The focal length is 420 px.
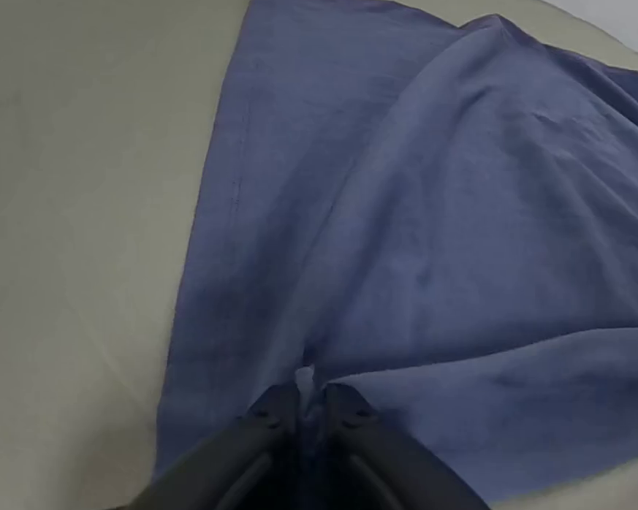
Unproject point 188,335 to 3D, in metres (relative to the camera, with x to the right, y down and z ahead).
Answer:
(-0.047, 0.029, 0.144)

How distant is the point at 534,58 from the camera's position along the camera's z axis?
1.144ft

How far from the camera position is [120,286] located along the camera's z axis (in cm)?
14.9

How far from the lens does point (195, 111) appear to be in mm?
220

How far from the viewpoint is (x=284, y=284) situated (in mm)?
161

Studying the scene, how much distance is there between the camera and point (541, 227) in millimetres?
211

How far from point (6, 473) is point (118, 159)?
5.90 inches

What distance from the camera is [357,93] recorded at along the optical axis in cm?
25.7

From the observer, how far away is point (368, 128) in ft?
0.770

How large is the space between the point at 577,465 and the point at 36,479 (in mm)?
199

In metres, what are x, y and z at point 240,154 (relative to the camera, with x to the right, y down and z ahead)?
(-0.040, -0.051, 0.205)

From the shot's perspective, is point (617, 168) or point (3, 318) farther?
point (617, 168)

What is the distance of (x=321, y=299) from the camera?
6.18 inches

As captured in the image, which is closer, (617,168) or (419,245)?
(419,245)

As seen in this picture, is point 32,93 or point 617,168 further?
point 617,168

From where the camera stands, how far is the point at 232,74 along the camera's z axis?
0.249 m

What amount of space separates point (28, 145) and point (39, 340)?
0.117 m

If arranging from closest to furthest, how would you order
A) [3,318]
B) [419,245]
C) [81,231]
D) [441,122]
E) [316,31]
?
[3,318]
[81,231]
[419,245]
[441,122]
[316,31]

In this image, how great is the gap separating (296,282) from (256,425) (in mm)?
78

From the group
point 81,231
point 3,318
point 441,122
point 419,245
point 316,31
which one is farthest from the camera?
point 316,31

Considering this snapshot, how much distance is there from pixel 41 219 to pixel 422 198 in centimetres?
18.2

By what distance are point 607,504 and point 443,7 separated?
539 millimetres

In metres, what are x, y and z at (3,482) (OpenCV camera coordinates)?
(-0.099, 0.076, 0.095)
